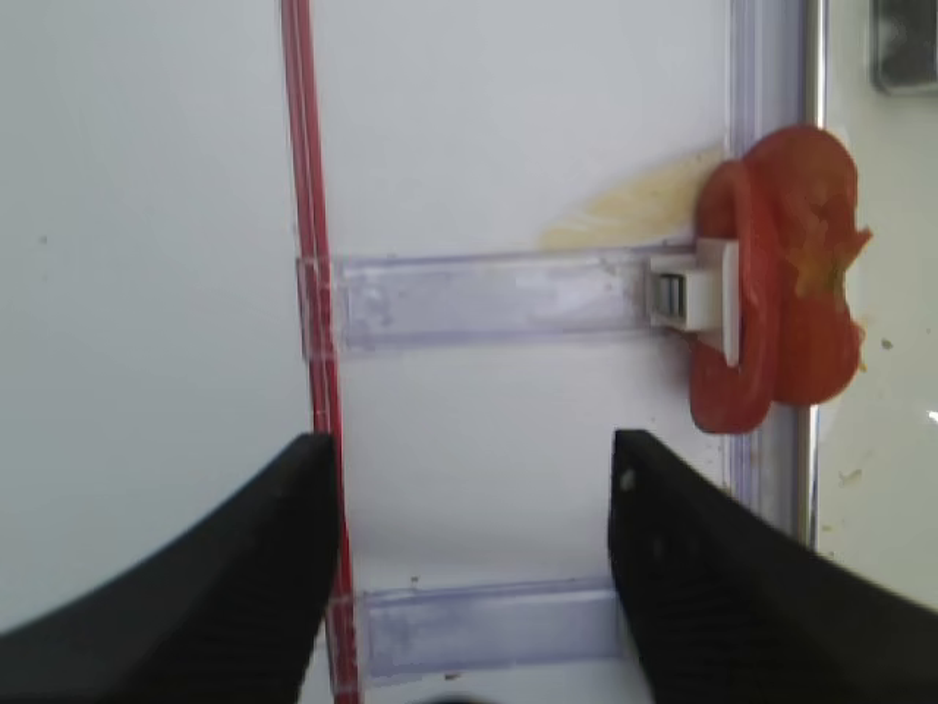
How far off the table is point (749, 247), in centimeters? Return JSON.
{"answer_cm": 4.8}
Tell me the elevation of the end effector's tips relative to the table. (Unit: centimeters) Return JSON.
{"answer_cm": 16.3}
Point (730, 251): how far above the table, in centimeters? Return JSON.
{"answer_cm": 4.5}
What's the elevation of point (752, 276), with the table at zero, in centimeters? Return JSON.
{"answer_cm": 4.9}
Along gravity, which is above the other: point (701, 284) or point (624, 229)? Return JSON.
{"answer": "point (701, 284)"}
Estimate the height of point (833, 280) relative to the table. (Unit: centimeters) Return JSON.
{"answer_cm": 5.2}
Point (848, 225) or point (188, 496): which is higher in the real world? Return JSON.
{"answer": "point (848, 225)"}
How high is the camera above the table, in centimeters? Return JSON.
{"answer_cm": 27.8}
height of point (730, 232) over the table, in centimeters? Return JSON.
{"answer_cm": 3.4}
